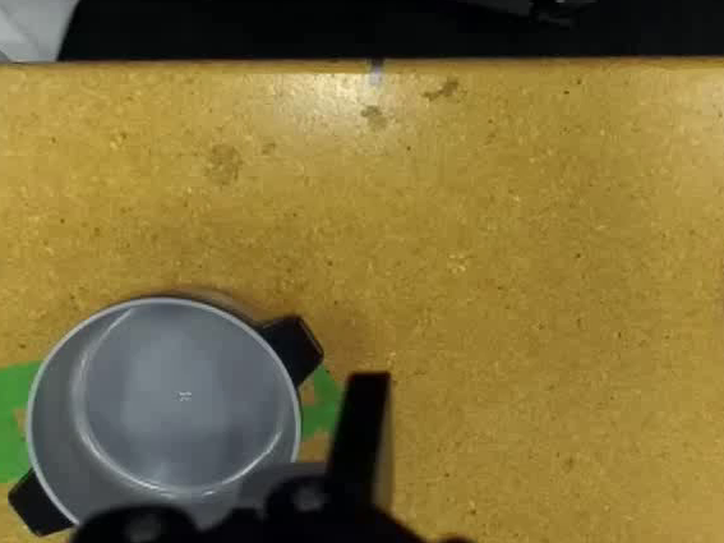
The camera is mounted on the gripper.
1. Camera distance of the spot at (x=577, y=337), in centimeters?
Roughly 51.6 cm.
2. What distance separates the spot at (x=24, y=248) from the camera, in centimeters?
Roughly 50.1 cm.
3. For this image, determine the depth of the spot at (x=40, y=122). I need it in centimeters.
Roughly 49.1 cm.
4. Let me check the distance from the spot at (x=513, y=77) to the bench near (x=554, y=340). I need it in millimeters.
Roughly 146 mm.
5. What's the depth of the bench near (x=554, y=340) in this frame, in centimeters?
Roughly 51.6 cm.
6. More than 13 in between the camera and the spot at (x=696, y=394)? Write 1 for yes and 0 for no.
1
